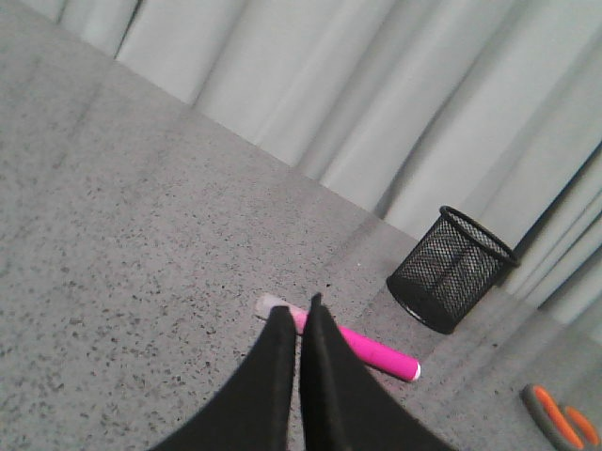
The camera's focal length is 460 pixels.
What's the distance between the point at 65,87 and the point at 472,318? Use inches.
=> 19.0 inches
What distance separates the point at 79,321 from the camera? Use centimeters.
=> 21.9 centimeters
